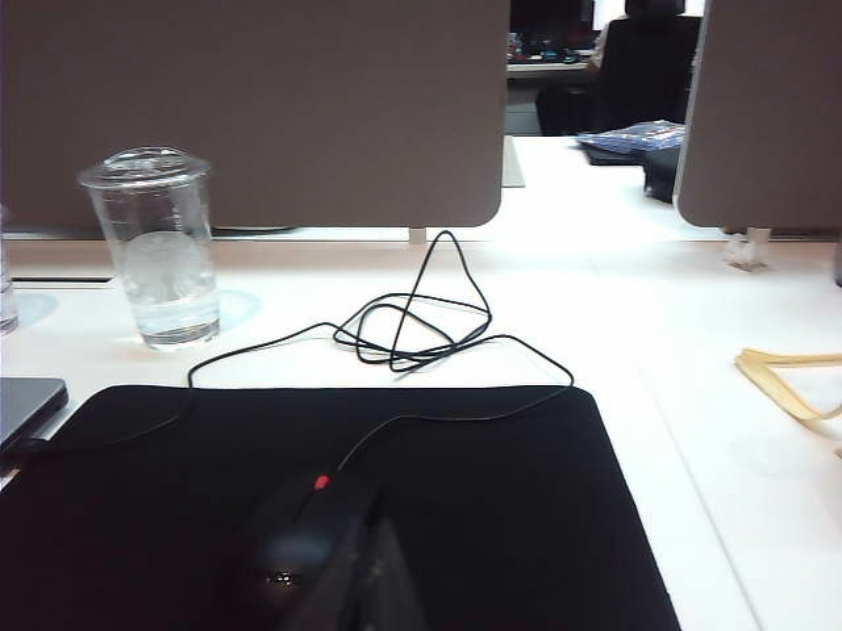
Give me the depth of the black mouse. In cm, please. -> ~26.5 cm
Check the length of the taller logo cup. In cm, please. -> ~16.5 cm
Distance from the black mouse at pixel (291, 559) to the taller logo cup at pixel (155, 251)? In cm, please. -> ~28.9 cm
